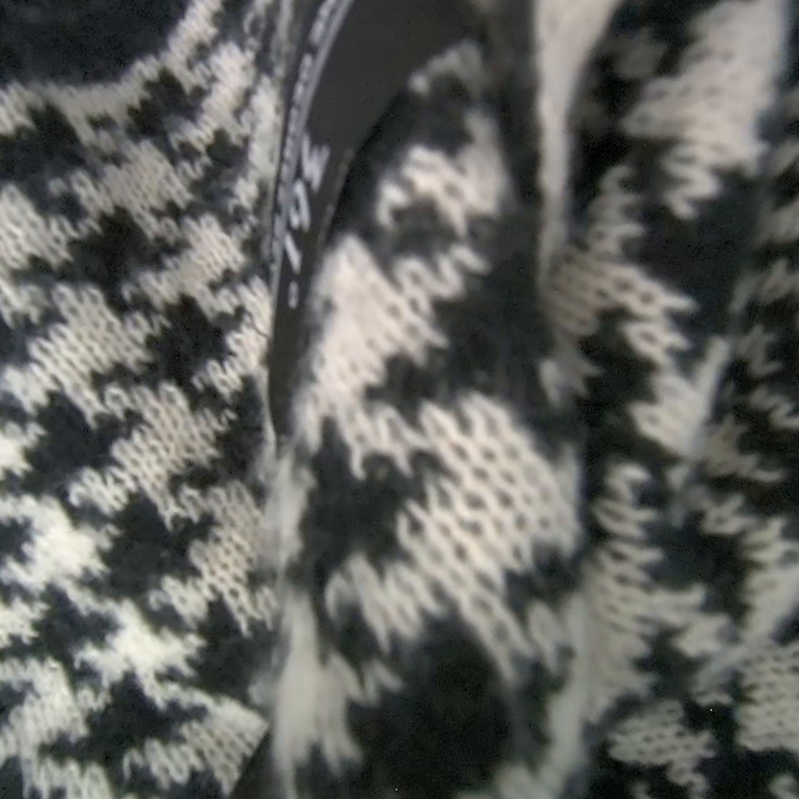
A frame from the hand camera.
Which direction, left or right, aligns the end effector with the knit at <94, 550>?
Left.

Looking through the gripper camera, what's the vertical distance between the gripper's aim line and the knit at <94, 550>?
7 millimetres up.

Tell me the along-axis distance from the gripper's tips to the knit at <94, 550>.
Approx. 36 millimetres.

